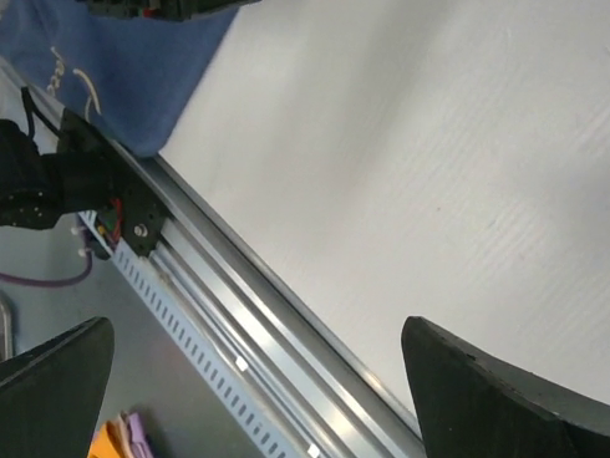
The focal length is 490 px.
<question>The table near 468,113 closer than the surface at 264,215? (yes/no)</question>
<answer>yes</answer>
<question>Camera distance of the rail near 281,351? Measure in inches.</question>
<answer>15.8 in</answer>
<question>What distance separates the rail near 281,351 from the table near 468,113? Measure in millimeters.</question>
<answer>234 mm</answer>
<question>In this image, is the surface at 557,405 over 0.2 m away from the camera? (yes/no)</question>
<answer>no</answer>
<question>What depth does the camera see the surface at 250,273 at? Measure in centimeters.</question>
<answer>41.2 cm</answer>
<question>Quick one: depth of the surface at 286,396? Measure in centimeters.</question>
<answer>40.8 cm</answer>
